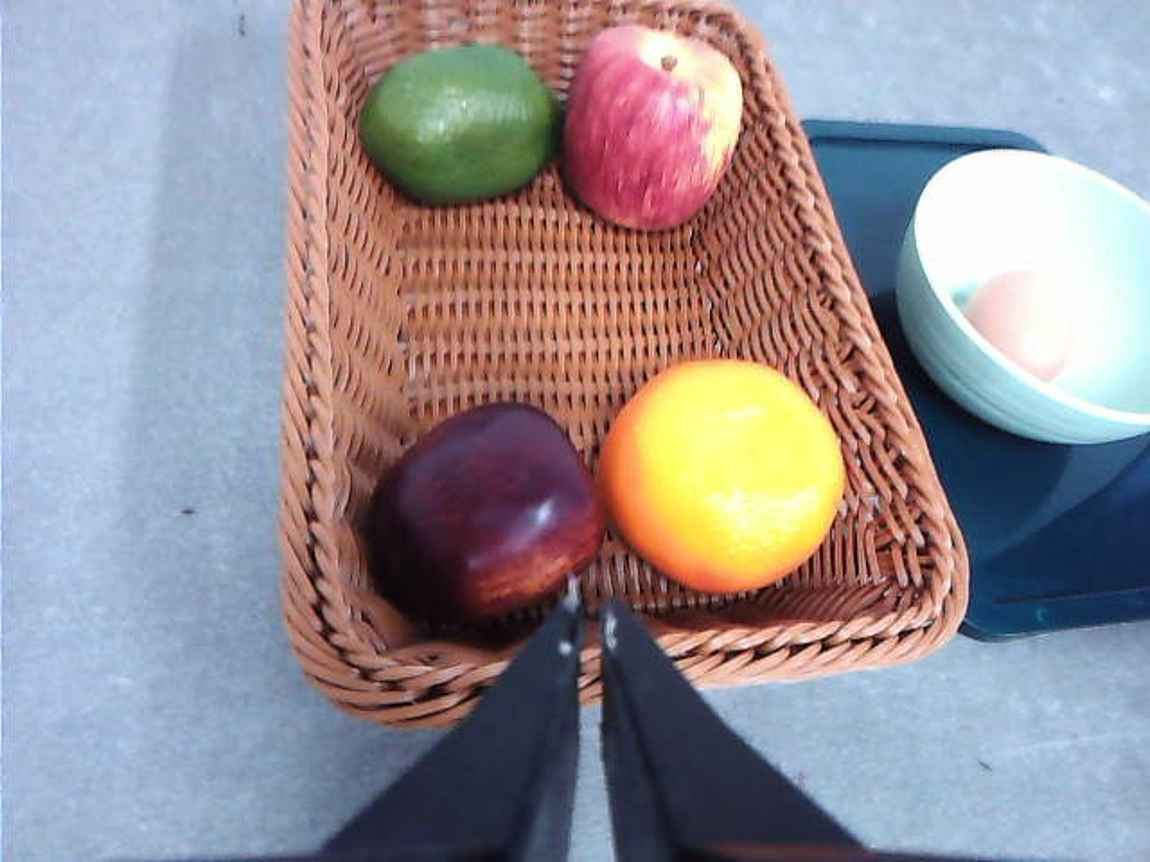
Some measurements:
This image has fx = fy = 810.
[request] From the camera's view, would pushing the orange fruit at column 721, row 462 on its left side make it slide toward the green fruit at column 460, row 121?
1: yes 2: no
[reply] 2
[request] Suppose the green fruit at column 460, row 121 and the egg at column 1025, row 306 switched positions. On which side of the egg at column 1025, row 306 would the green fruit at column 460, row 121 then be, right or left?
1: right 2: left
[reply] 1
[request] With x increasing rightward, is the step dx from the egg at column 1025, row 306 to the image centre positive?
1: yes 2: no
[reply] 2
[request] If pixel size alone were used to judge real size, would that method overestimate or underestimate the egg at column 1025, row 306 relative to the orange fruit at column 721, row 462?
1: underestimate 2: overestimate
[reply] 1
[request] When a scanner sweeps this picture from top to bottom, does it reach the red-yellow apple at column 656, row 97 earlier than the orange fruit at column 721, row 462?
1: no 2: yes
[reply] 2
